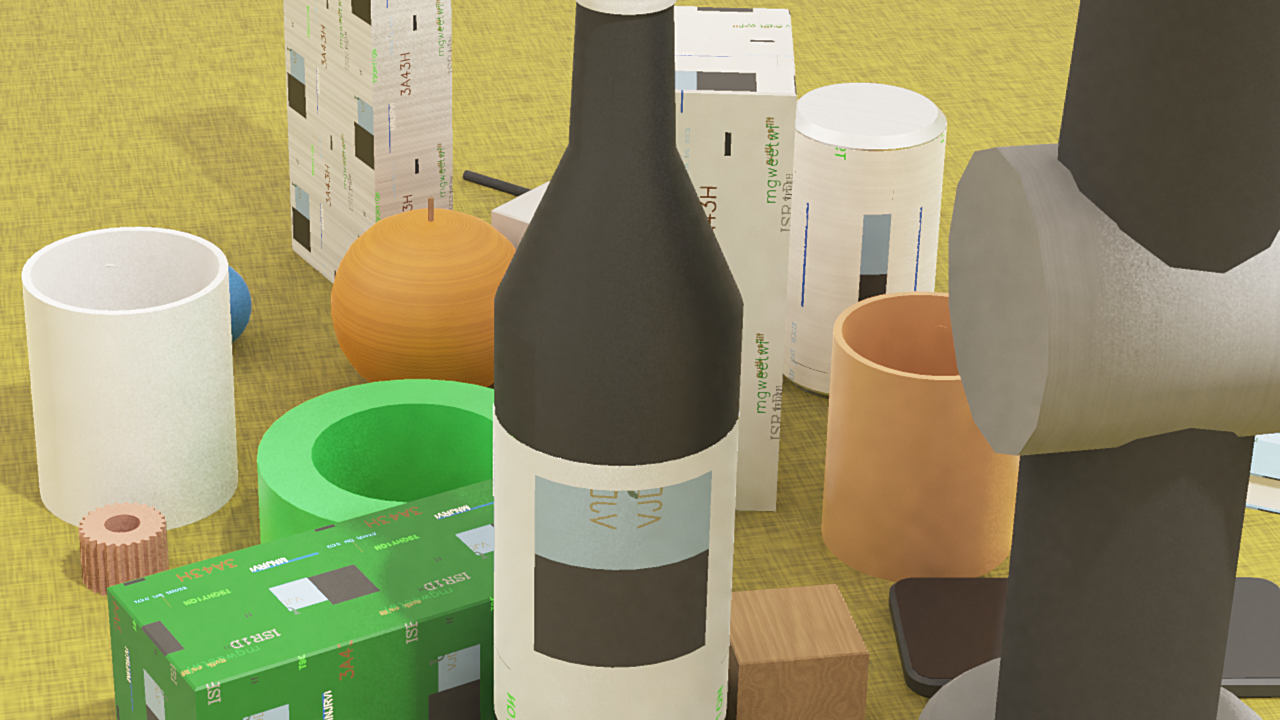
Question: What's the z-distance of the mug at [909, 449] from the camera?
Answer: 105.5cm.

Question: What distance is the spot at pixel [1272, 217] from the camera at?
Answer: 80.8cm.

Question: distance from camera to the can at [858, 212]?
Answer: 116.6cm.

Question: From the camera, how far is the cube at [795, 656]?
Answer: 95.3cm.

